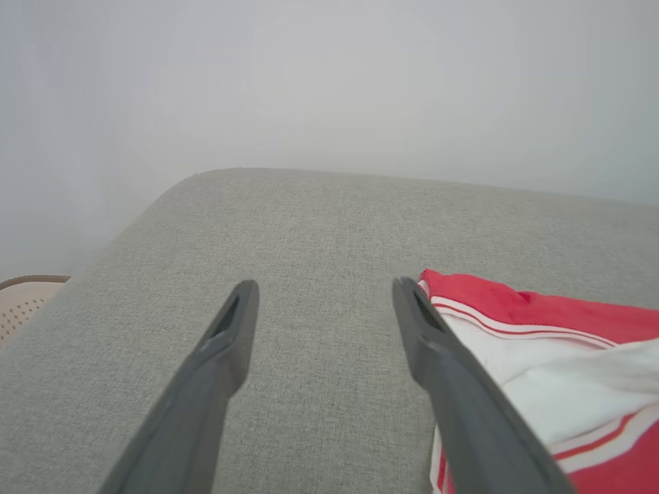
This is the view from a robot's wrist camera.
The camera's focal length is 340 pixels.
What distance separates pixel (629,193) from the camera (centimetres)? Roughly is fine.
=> 62 cm.
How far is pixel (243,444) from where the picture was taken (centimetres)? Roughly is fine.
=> 19 cm.
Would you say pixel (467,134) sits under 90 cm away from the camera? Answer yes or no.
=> Yes.
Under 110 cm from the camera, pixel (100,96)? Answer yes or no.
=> Yes.
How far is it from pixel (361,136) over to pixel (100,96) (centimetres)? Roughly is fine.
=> 54 cm.
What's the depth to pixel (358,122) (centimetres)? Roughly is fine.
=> 61 cm.
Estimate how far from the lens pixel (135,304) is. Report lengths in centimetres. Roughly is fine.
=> 29 cm.
